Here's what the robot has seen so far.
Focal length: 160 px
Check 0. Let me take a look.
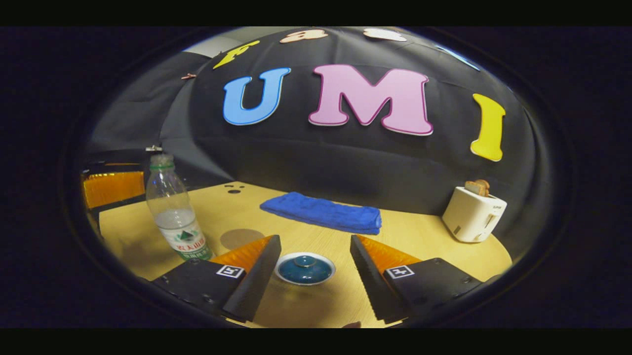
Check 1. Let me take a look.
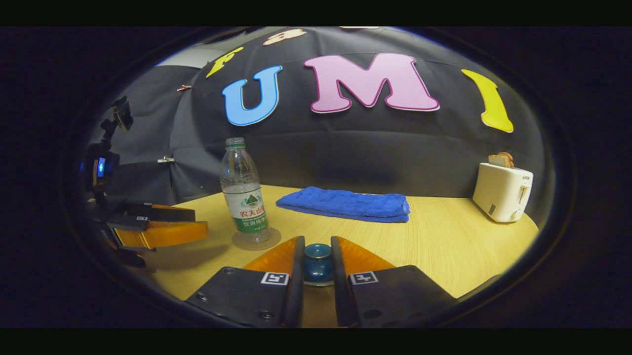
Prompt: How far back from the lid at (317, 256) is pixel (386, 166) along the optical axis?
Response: 352 millimeters more distance.

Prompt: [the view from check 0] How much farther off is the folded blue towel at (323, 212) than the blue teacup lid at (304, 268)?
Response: Around 267 millimeters deeper.

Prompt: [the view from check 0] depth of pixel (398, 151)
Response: Around 455 millimeters.

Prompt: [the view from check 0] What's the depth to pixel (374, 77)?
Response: I'd say 413 millimeters.

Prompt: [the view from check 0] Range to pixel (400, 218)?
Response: That's 466 millimeters.

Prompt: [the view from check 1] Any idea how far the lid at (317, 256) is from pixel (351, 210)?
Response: Just about 278 millimeters.

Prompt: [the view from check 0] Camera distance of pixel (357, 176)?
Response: About 531 millimeters from the camera.

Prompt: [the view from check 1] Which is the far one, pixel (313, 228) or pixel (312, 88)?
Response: Farther: pixel (312, 88)

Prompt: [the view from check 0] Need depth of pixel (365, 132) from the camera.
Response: Pixel (365, 132) sits about 473 millimeters away.

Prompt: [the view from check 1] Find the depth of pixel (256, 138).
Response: Maybe 609 millimeters.

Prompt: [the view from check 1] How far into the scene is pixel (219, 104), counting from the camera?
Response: Depth: 624 millimeters.

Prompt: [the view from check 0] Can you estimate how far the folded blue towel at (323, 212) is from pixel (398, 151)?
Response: Approximately 330 millimeters.

